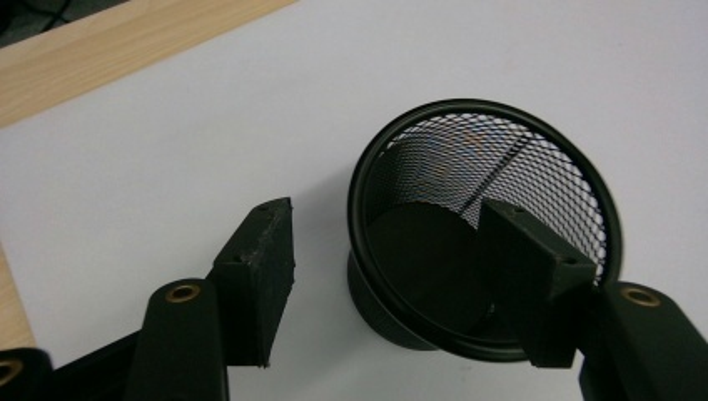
how far away is pixel (124, 258) from the camera in this shot
(Unit: inches) Tell me briefly.
It's about 8.2 inches away.

Compute the depth of pixel (333, 96) in camera coordinates. (Unit: inches) Tell me briefly.
I'd say 10.1 inches.

Quick one: pixel (608, 303) or pixel (75, 102), which is farther out from the camera? Tell me briefly.
I'd go with pixel (75, 102).

Depth reading at pixel (523, 187) (inches)? Tell me briefly.
Approximately 6.2 inches.

If you measured from the camera, how much farther would pixel (27, 94) be than pixel (144, 309) (inches)? Tell me briefly.
2.5 inches, approximately.

How far apart are pixel (608, 303) and pixel (27, 94) in real space, point to point (inches)? Tell me briefly.
Around 14.1 inches.

Determine the distance from pixel (75, 102) to pixel (124, 258). (Unit: inches) Tell me briefly.
4.8 inches or so.

